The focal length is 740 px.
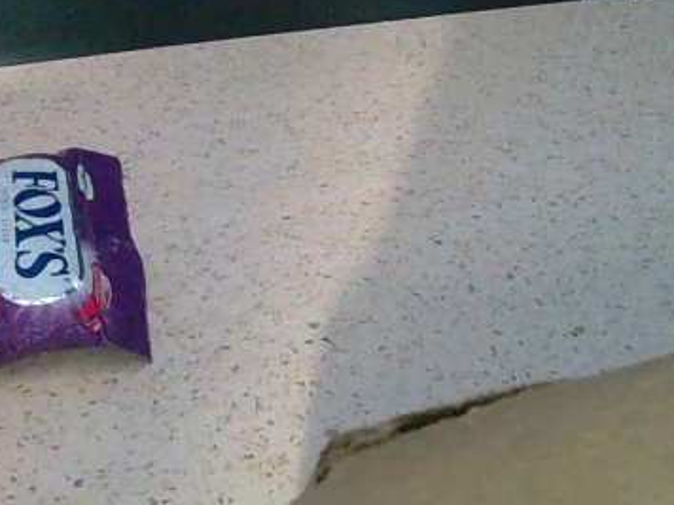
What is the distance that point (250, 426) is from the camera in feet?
0.87

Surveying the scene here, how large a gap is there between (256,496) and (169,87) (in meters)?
0.27

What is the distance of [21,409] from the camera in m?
0.26

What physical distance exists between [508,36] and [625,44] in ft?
0.25

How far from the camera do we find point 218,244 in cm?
33.6

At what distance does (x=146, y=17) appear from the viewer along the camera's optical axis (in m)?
0.46

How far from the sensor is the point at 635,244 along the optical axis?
1.149ft

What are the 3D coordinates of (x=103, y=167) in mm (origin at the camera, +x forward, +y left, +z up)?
(362, 116, 42)

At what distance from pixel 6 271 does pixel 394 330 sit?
15.4 cm

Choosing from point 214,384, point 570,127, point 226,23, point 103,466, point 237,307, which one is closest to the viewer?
point 103,466

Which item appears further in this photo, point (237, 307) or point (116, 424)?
point (237, 307)

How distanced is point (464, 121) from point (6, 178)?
0.24 metres

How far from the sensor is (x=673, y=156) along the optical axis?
40.6 centimetres

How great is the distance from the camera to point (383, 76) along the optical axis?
454mm

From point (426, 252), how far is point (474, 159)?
8.0 centimetres

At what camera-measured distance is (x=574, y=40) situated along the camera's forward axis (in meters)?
0.50

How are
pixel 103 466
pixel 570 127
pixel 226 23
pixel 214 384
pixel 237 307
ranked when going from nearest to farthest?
pixel 103 466, pixel 214 384, pixel 237 307, pixel 570 127, pixel 226 23

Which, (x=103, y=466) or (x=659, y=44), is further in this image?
(x=659, y=44)

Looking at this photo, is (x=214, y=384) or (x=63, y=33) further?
(x=63, y=33)

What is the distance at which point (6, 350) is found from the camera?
0.861 ft

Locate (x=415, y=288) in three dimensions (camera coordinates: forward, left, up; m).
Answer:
(0.322, -0.033, -0.016)

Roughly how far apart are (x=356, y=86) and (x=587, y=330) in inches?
8.27

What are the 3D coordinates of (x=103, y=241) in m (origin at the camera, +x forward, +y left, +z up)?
(0.314, 0.101, 0.005)
